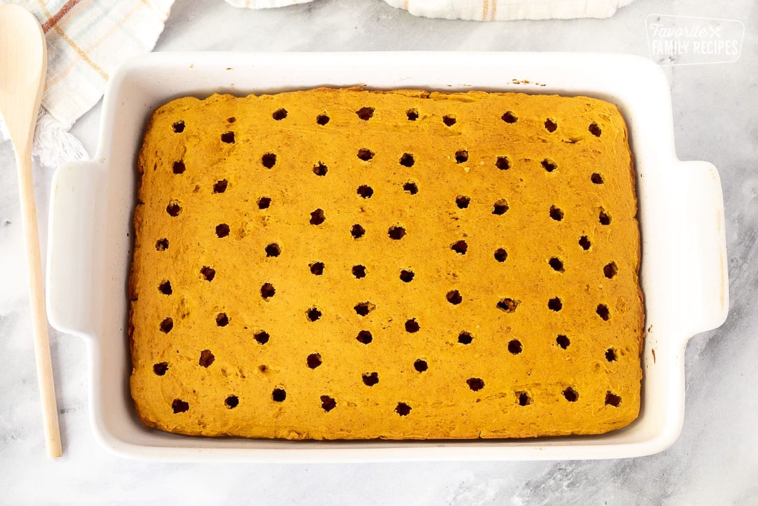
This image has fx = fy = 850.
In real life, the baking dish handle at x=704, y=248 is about 0.10 m long.
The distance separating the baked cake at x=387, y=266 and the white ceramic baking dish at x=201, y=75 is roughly 0.16 m.
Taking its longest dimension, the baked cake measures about 0.30 m.
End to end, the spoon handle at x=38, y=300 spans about 0.21 m.
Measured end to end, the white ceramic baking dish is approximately 0.40 m.
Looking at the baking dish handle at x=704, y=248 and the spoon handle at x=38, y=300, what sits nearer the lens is the baking dish handle.
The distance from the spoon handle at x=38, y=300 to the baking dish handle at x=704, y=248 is 0.41 m.
